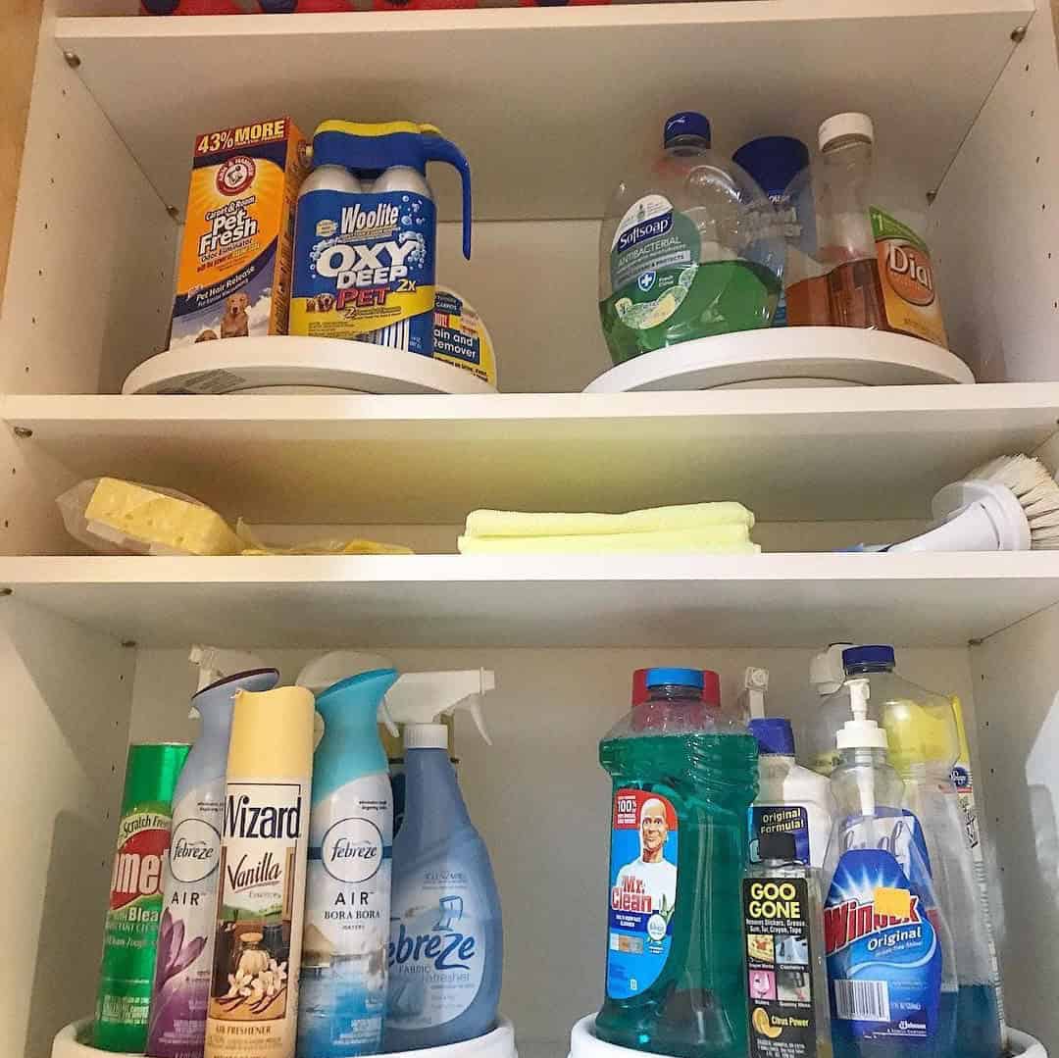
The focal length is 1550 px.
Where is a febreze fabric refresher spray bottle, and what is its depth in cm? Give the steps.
Position in the image: (439, 880)
Edges: (436, 673), (442, 1044)
Size in pixels = sqrt((442 - 436)^2 + (1044 - 673)^2) = 371 px
Real size: about 27.5 cm
Depth = focal length * real size / size in pixels = 1550 * 27.5 / 371 = 114.9 cm
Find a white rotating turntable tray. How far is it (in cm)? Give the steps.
Position in the image: (788, 362)
Edges: (584, 387), (956, 356)
Size in pixels = sqrt((956 - 584)^2 + (387 - 356)^2) = 373 px
Real size: about 28.1 cm
Depth = focal length * real size / size in pixels = 1550 * 28.1 / 373 = 116.8 cm
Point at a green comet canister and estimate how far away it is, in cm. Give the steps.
Position in the image: (136, 897)
Edges: (116, 1049), (156, 742)
Size in pixels = sqrt((156 - 116)^2 + (1049 - 742)^2) = 310 px
Real size: about 22.5 cm
Depth = focal length * real size / size in pixels = 1550 * 22.5 / 310 = 112.5 cm
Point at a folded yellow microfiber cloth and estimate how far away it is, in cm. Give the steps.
Position in the image: (619, 542)
Edges: (460, 546), (756, 544)
Size in pixels = sqrt((756 - 460)^2 + (546 - 544)^2) = 296 px
Real size: about 21.6 cm
Depth = focal length * real size / size in pixels = 1550 * 21.6 / 296 = 113.1 cm
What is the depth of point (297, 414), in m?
1.147
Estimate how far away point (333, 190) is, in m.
1.235
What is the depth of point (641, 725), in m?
1.182
